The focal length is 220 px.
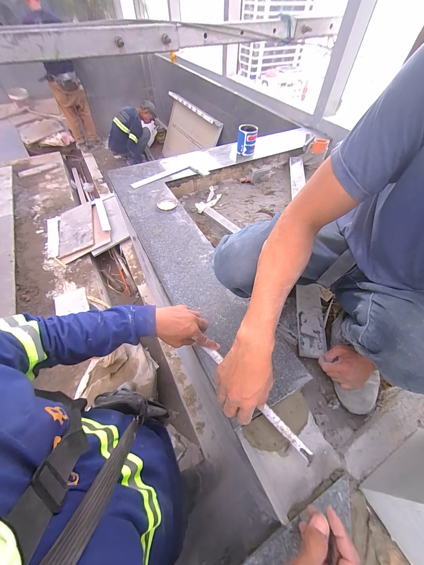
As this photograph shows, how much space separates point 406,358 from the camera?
29.5cm

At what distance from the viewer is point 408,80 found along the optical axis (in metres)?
0.251

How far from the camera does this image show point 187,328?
484 millimetres

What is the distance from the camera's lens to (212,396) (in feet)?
4.430

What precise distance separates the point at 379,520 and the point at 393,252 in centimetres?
49.5

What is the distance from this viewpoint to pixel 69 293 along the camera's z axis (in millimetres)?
1546

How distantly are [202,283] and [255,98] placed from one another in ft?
5.967

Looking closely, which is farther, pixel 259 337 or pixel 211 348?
pixel 211 348

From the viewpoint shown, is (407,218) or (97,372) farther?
(97,372)

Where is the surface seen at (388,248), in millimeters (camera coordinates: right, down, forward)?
(306, -60, 384)

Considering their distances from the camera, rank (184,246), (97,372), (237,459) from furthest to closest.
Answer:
(97,372) → (237,459) → (184,246)

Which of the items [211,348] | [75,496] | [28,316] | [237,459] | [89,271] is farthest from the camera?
[89,271]

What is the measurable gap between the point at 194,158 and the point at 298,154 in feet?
2.138

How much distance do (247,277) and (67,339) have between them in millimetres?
362

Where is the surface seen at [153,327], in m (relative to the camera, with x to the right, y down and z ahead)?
(-0.121, 0.092, 0.460)

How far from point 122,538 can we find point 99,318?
328mm

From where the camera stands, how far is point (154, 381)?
1.408m

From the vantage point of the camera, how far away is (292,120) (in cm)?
158.8

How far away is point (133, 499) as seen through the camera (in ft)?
0.874

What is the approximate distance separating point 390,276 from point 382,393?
1.359 feet

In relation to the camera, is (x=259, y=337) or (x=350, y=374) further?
(x=350, y=374)

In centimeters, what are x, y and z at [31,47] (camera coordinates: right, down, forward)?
(-67.5, -87.9, 83.1)

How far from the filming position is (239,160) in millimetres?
1282
